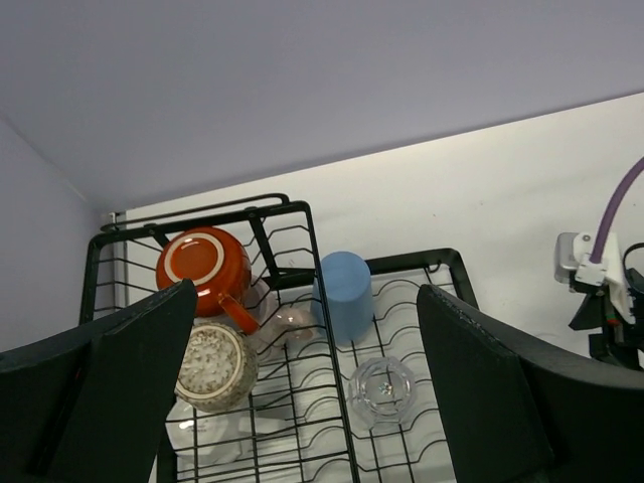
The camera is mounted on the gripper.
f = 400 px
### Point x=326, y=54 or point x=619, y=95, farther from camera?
Point x=619, y=95 is further away.

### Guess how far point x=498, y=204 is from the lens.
It's about 63.8 cm away.

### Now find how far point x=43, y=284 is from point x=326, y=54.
Just about 45.4 cm.

